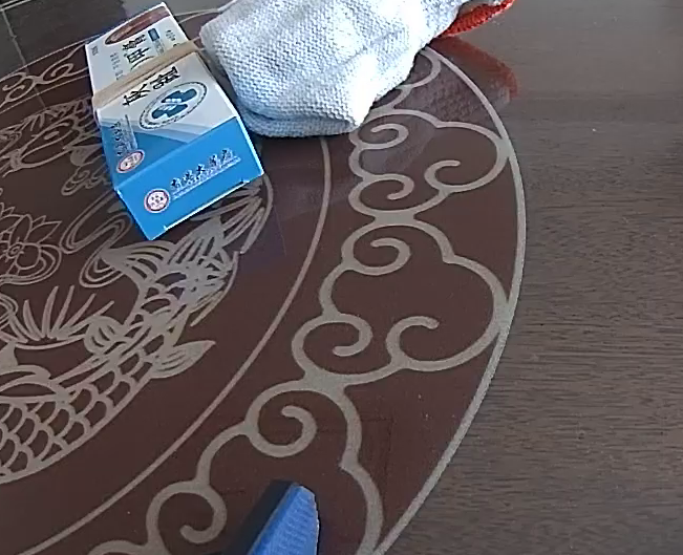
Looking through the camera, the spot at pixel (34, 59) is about 34.0 centimeters away.
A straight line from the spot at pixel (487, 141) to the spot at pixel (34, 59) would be 28.9 centimeters long.
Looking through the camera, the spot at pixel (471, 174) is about 18.5 centimeters away.
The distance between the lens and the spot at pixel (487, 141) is 19.4 centimeters.
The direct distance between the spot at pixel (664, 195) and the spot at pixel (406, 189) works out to 7.4 centimeters.
